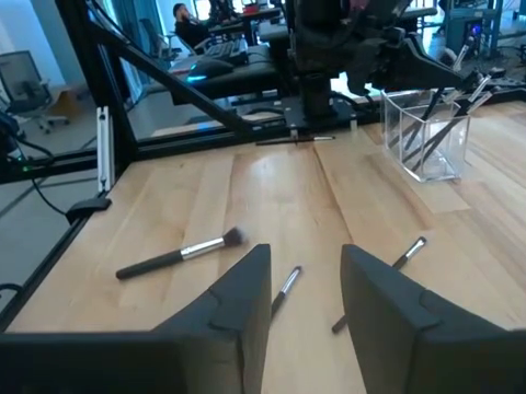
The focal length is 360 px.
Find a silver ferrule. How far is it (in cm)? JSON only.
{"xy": [198, 250], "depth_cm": 37.7}
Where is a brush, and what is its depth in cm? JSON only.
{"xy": [232, 239], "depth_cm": 38.3}
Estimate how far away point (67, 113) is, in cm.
405.1
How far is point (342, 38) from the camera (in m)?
0.424
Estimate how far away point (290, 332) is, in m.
0.275
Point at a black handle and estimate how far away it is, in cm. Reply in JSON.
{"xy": [170, 258], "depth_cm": 36.8}
